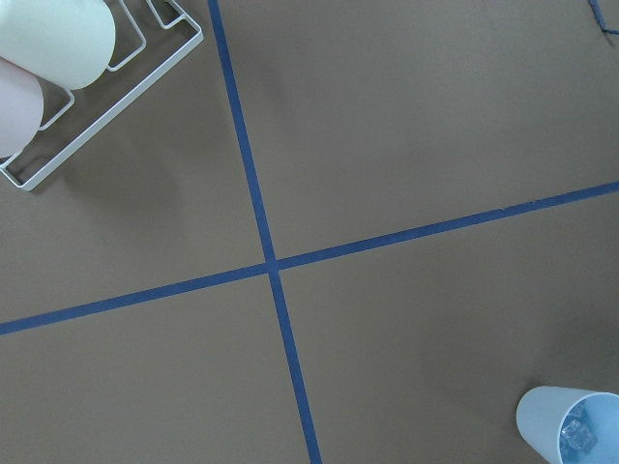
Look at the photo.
Check whether the distance from the camera to point <455, 392> is below 19 cm.
a) No
b) Yes
a

Say the depth of point <380, 122>.
a) 45.2 cm
b) 70.2 cm
a

what is distance of point <43, 180> to the camera
a) 42.1 cm
b) 13.8 cm
c) 24.1 cm
a

